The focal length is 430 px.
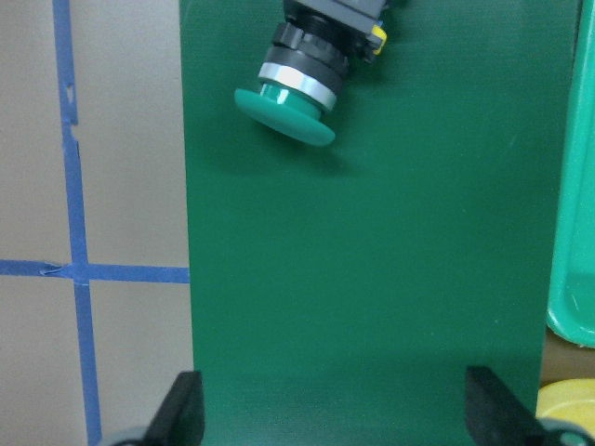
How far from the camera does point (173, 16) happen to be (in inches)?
9.31

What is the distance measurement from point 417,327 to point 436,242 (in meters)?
0.037

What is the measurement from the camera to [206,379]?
19.3 cm

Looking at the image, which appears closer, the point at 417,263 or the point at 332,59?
the point at 332,59

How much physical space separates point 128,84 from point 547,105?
21.0cm

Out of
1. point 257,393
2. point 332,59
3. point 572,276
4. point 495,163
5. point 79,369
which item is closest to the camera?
point 332,59

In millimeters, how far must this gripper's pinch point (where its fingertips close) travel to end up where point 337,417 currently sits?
44

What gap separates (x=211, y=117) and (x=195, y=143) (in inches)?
0.48

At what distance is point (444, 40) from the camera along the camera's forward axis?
0.164 m

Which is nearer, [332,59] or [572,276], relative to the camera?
[332,59]

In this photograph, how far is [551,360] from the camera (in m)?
0.250

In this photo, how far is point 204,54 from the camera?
170 millimetres

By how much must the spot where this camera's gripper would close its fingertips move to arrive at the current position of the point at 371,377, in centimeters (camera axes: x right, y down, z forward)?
(2.0, 1.0, 2.8)

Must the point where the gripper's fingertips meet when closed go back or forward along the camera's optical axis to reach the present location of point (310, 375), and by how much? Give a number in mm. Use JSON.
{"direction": "forward", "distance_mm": 30}

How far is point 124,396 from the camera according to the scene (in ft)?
0.911

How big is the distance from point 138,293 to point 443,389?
182 mm

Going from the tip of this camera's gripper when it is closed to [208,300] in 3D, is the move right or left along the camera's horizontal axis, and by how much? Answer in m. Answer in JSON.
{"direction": "left", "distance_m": 0.051}

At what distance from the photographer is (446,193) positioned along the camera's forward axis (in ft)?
0.567

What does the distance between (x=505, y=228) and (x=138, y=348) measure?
22.2cm

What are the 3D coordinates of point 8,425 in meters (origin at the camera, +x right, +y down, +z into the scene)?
(-0.196, 0.136, 0.288)

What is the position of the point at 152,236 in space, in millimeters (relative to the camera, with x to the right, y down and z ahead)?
(-88, 8, 259)

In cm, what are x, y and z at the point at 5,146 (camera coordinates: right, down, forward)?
(-17.6, -4.6, 25.7)

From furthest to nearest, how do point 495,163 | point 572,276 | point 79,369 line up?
point 79,369 > point 572,276 > point 495,163

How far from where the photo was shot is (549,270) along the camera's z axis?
0.571ft

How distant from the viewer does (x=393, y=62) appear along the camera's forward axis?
0.546 ft

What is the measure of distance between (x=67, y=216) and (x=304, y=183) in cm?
16.6
